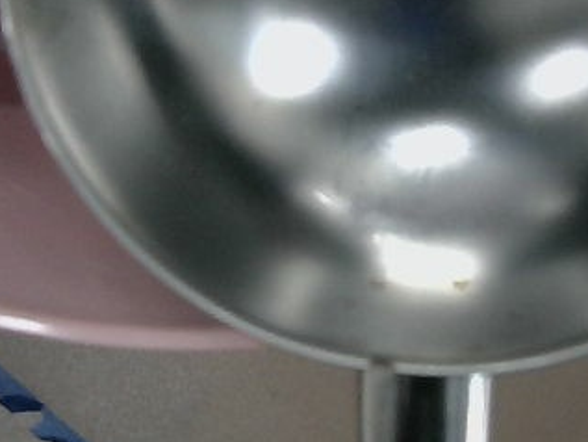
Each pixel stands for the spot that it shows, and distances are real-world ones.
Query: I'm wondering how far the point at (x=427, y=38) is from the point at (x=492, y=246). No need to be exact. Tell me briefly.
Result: Around 3 cm.
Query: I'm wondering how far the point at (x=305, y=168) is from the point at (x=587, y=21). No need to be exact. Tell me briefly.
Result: Around 4 cm.
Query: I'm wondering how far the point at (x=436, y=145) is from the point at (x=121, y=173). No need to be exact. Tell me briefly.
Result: Around 4 cm.
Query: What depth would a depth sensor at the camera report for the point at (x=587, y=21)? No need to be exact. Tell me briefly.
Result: Roughly 11 cm.
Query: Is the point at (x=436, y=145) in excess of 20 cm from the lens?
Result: no
